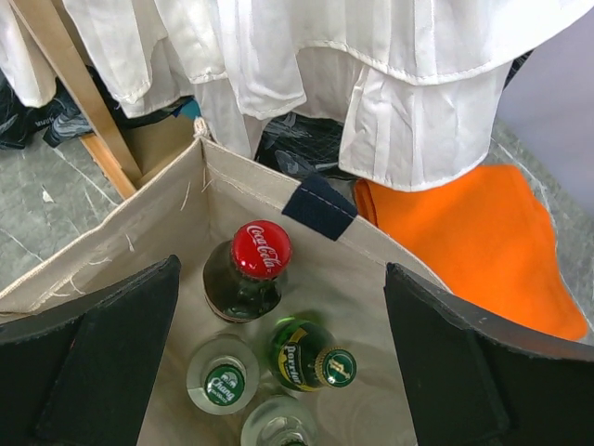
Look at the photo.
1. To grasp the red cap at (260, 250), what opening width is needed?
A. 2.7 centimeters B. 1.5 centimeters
A
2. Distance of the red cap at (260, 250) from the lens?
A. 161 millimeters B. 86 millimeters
A
